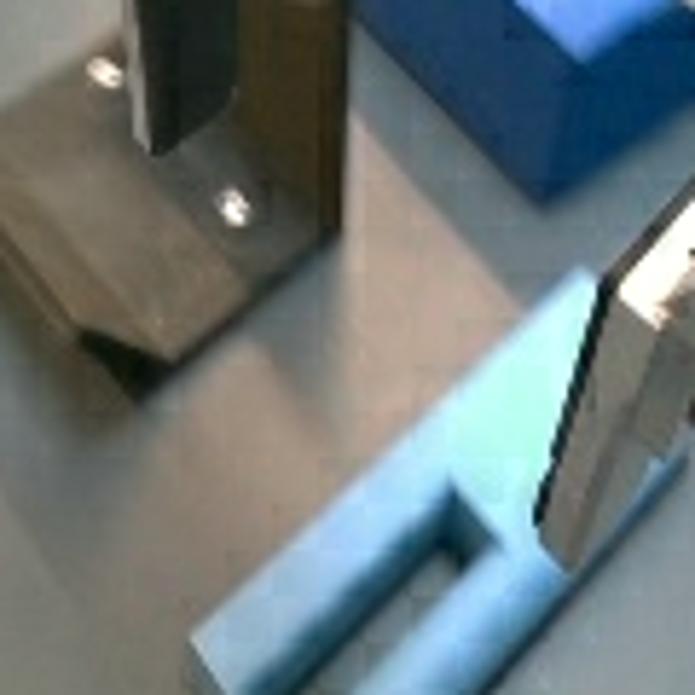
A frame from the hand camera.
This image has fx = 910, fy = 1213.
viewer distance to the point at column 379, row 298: 31 cm
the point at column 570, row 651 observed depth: 24 cm
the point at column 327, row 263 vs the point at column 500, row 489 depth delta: 7 cm
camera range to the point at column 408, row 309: 30 cm
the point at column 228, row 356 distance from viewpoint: 29 cm
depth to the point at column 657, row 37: 32 cm
